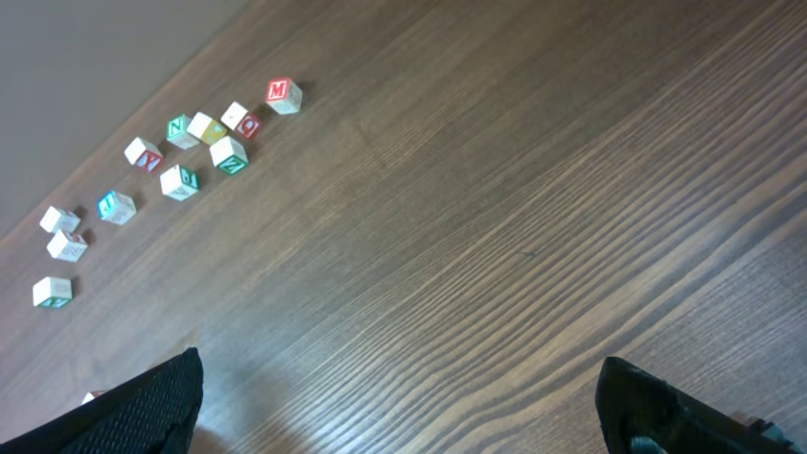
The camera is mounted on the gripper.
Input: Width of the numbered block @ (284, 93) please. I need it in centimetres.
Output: 4.1 centimetres
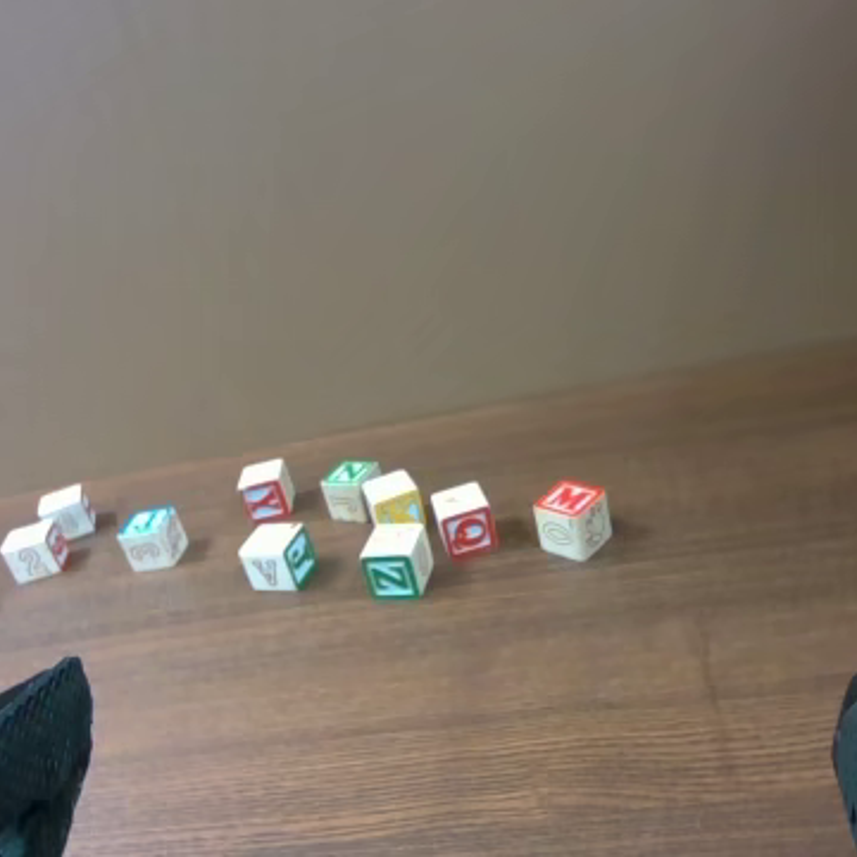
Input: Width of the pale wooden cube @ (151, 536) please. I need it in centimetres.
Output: 3.8 centimetres
